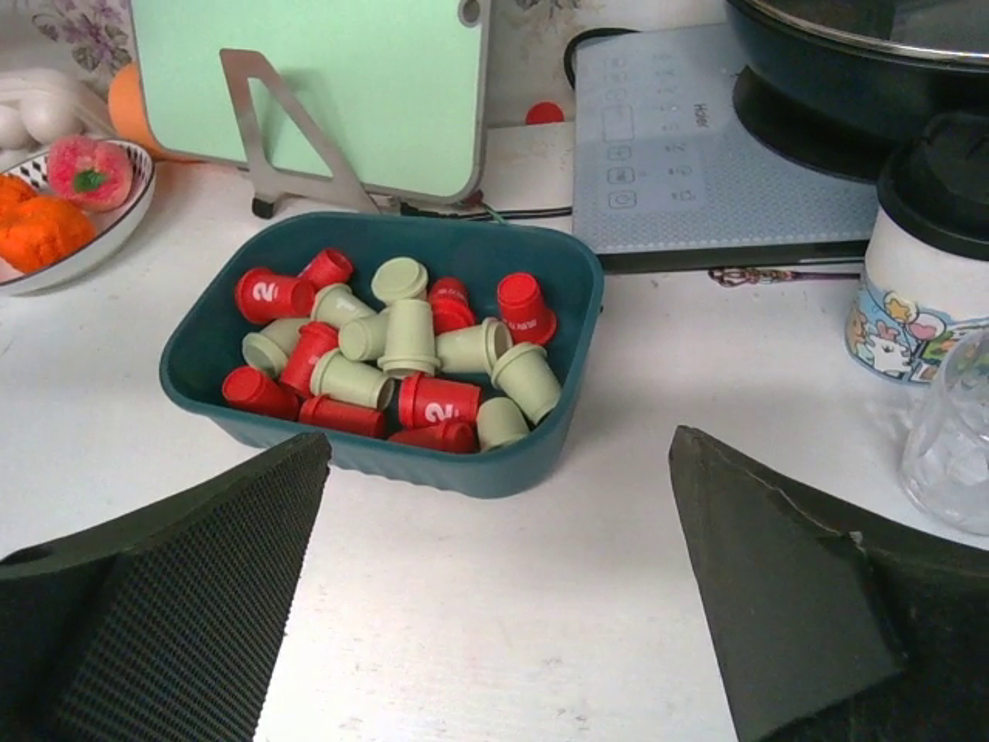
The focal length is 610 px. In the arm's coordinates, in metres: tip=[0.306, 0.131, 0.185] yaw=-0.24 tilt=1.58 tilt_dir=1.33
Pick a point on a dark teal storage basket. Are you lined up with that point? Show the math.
Dark teal storage basket: at (479, 254)
Spot straight below the gripper: (559, 651)
Error right in the picture ≈ -0.031 m
Error up in the picture ≈ 0.226 m
Picture right, in the arm's axes = (cos(yaw), sin(yaw)) = (cos(-0.24), sin(-0.24)) = (0.971, -0.238)
Picture up, in the arm's axes = (-sin(yaw), cos(yaw)) = (0.238, 0.971)
Move = error right × picture right + error up × picture up = -0.031 × (0.971, -0.238) + 0.226 × (0.238, 0.971) = (0.024, 0.227) m
Goal = tip + move = (0.306, 0.131) + (0.024, 0.227) = (0.330, 0.358) m
Distance to move = √(0.024² + 0.227²) = 0.228 m
Lined up (within 0.02 m)? 0.228 ≥ 0.02, so no
